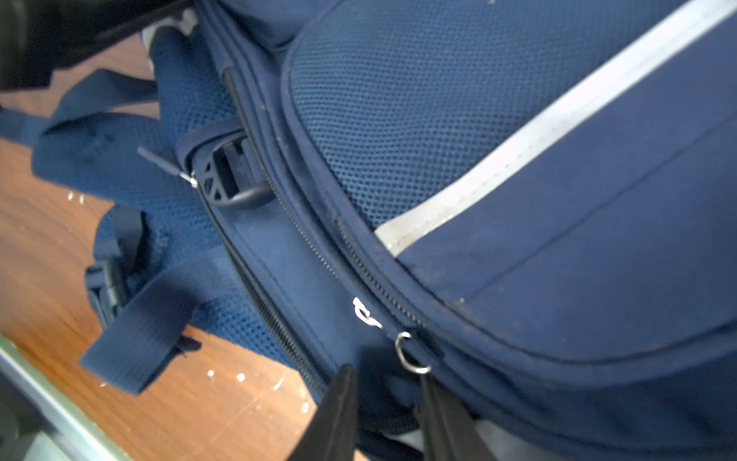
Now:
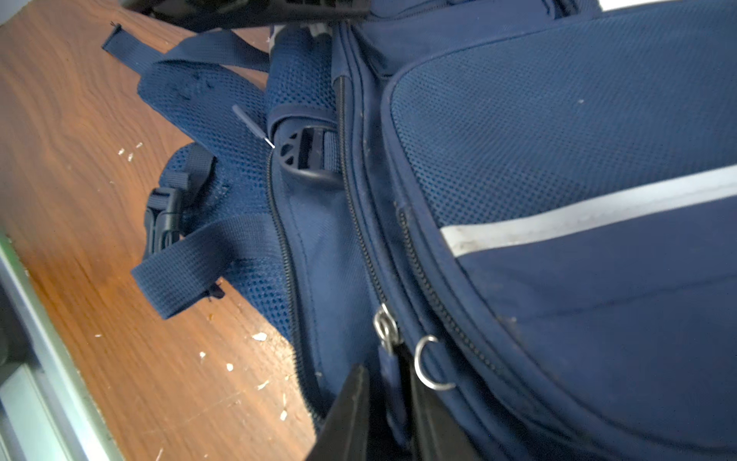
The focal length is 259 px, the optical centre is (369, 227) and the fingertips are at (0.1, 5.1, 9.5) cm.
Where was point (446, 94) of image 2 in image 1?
[344, 47]
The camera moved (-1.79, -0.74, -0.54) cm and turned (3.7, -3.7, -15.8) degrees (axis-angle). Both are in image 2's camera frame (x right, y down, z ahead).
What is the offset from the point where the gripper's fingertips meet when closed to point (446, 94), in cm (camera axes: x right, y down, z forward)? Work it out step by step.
Match in image 1: (344, 47)
Lens distortion: small, but non-square pixels can throw off triangulation
Estimated depth ~ 10.7 cm
Right of the camera ~ 3.2 cm
Down from the camera ~ -5.2 cm
Offset = (right, down, depth) - fingertips = (3.2, -5.2, 10.7) - (0.1, 5.1, 9.5) = (3.1, -10.3, 1.2) cm
Between the fingers? no
